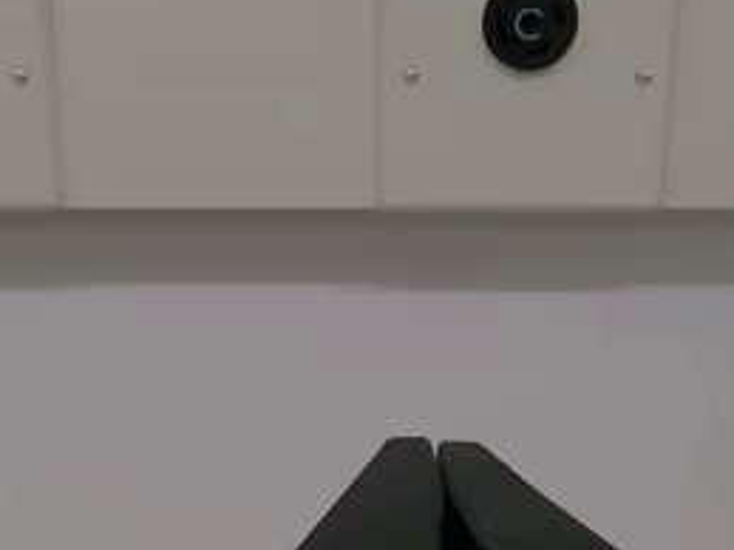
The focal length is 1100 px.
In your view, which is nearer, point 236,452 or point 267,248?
point 267,248

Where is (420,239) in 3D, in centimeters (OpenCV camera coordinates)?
(2.6, -1.6, 52.7)

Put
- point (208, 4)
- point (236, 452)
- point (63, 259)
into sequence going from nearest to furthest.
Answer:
point (208, 4)
point (63, 259)
point (236, 452)

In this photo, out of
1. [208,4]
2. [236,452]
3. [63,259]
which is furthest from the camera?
[236,452]

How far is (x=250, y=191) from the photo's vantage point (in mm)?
474

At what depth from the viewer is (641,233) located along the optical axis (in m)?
0.532

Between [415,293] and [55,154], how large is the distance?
0.593 ft

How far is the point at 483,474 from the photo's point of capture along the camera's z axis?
9.6 cm

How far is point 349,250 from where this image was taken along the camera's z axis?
1.728ft

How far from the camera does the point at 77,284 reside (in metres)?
0.525

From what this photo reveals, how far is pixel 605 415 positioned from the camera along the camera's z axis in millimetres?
563

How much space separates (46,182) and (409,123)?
155mm

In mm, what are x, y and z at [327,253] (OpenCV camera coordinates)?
(-19, -10, 527)

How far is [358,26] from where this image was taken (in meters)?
0.453

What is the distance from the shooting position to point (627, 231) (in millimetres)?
531

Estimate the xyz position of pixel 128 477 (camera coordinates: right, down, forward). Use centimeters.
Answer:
(-12.1, 10.4, 56.1)

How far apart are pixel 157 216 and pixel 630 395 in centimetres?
25.0

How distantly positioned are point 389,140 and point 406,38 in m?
0.043

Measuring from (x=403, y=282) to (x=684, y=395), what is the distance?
0.156 metres

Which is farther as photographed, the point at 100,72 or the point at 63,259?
the point at 63,259

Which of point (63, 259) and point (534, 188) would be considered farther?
point (63, 259)

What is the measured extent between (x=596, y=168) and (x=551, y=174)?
0.019 m

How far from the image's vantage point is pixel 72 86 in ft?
1.498
